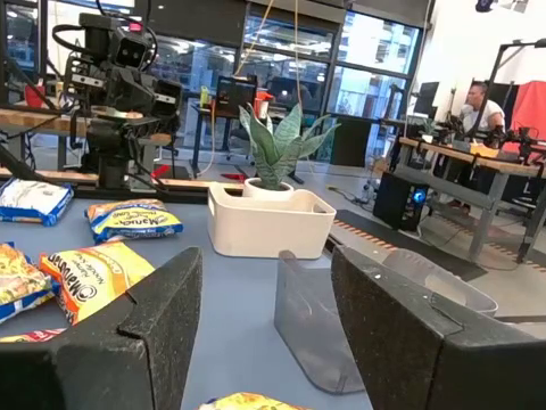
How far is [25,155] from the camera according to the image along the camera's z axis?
1698mm

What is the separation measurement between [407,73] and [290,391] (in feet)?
19.07

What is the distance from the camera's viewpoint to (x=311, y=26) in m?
4.90

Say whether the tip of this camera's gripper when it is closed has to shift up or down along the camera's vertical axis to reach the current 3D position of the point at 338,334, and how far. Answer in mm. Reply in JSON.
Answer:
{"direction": "down", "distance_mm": 86}

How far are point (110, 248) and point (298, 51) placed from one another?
4981 millimetres

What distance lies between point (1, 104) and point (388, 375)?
2.20 meters

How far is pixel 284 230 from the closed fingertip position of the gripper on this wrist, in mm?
450

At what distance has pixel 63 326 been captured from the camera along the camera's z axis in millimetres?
339

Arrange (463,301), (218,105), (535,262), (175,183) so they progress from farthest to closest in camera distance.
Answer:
(218,105) > (535,262) > (175,183) > (463,301)

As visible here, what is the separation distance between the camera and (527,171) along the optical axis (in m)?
2.78

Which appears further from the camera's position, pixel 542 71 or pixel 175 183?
pixel 542 71

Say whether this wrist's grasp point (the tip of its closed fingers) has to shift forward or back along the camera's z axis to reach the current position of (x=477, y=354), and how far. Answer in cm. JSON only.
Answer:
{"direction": "back", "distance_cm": 5.4}

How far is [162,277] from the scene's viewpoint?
82 mm

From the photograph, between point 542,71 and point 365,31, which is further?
point 365,31

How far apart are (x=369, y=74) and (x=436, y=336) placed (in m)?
5.66

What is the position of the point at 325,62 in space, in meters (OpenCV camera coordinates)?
(0.694, -1.915, 5.071)

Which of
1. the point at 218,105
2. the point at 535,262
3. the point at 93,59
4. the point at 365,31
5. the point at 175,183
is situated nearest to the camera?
the point at 93,59

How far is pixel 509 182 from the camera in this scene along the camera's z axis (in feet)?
10.43

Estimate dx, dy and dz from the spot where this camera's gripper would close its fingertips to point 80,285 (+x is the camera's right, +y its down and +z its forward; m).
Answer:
(-0.188, 0.059, 0.236)

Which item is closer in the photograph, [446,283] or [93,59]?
[446,283]

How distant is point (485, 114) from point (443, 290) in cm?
365.0

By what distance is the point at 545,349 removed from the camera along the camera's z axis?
1.79 inches

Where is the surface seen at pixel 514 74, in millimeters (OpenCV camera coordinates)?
(2256, -1223, 3677)

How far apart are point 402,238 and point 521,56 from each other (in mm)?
2056

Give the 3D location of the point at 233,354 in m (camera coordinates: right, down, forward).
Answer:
(-0.039, 0.144, 0.357)

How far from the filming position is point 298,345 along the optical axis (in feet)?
1.18

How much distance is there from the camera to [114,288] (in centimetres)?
35.5
